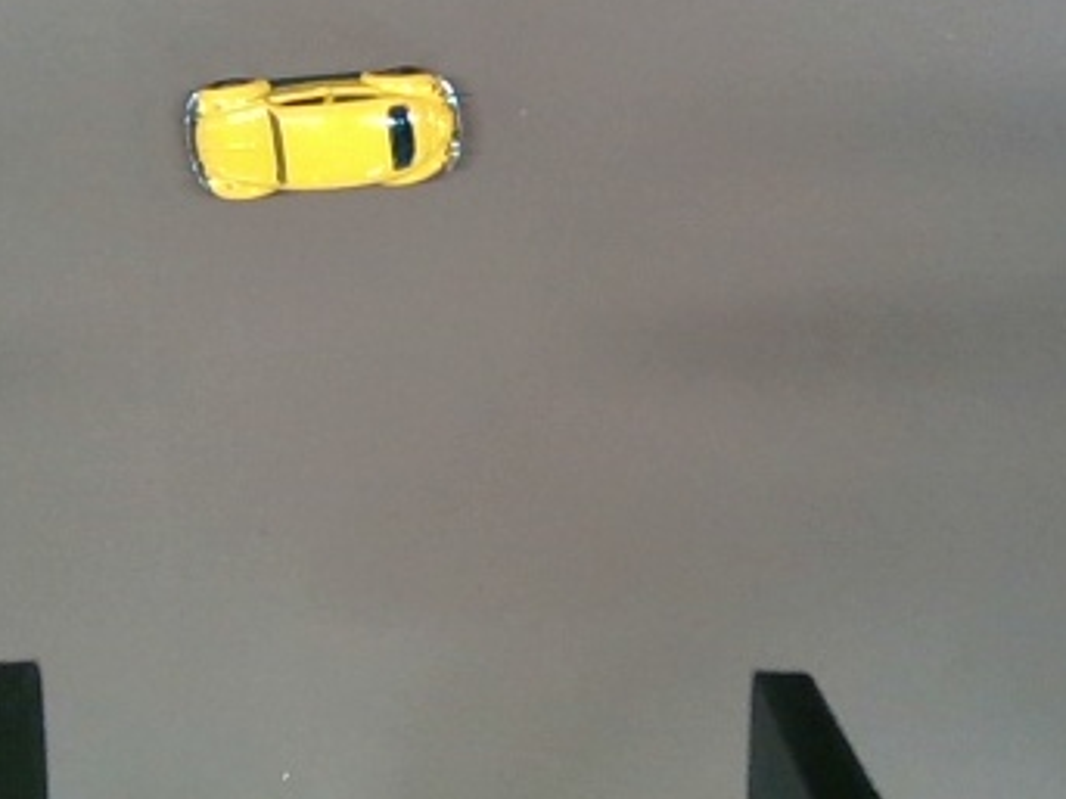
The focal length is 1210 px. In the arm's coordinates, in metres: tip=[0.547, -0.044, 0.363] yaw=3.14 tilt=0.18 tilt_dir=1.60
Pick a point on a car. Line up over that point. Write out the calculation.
Car: at (386, 129)
Going straight down, the gripper lands at: (445, 161)
Offset right in the image ~ -0.022 m
Offset up in the image ~ 0.017 m
Image right, in the arm's axes = (cos(yaw), sin(yaw)) = (cos(3.14), sin(3.14)) = (-1.000, 0.002)
Image up, in the arm's axes = (-sin(yaw), cos(yaw)) = (-0.002, -1.000)
Move = offset right * image right + offset up * image up = -0.022 * (-1.000, 0.002) + 0.017 * (-0.002, -1.000) = (0.022, -0.017) m
New position = tip + move = (0.547, -0.044) + (0.022, -0.017) = (0.569, -0.061) m
Distance to move = sqrt(0.022**2 + (-0.017)**2) = 0.028 m
Lined up before moving (within 0.02 m)? 0.028 >= 0.02, so no
